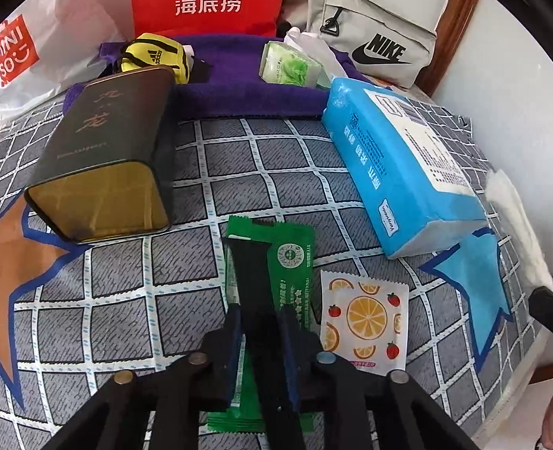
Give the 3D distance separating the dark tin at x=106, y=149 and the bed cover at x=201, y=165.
Approximately 0.088 m.
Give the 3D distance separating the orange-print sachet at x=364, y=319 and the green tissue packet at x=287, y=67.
Approximately 0.243 m.
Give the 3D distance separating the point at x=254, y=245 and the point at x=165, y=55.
Approximately 0.225 m.
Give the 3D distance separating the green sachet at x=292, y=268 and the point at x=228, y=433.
Approximately 0.098 m.
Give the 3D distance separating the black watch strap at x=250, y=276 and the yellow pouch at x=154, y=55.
Approximately 0.235 m.
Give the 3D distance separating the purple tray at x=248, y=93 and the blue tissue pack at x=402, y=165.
Approximately 0.139 m.
